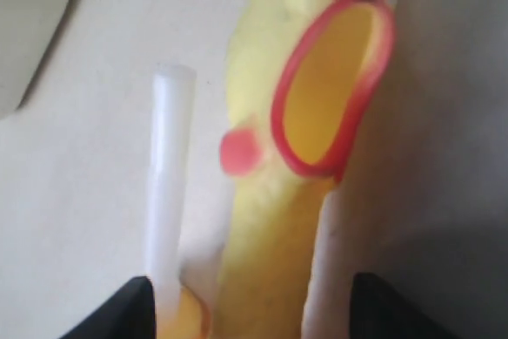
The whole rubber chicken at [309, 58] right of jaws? Yes
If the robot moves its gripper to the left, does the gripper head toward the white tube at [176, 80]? Yes
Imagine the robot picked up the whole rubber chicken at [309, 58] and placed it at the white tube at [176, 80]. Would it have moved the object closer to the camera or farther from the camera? farther
